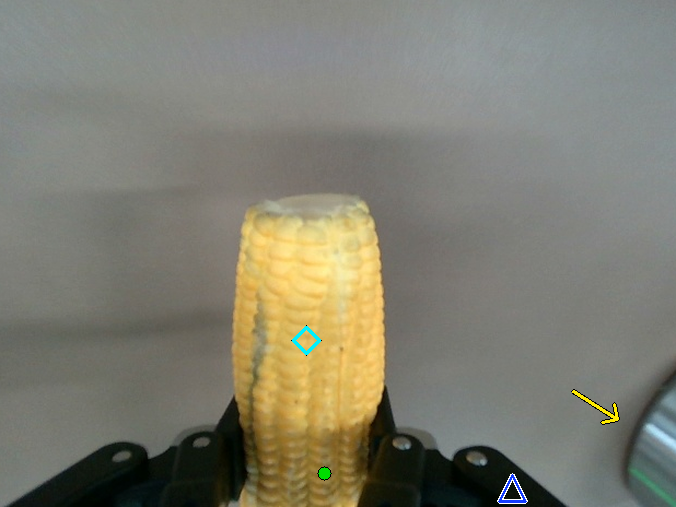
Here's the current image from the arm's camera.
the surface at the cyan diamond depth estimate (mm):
127
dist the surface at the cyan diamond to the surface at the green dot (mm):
47
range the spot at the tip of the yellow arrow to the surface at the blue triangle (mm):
366
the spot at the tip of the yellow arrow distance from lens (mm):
377
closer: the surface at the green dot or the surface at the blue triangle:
surface at the blue triangle
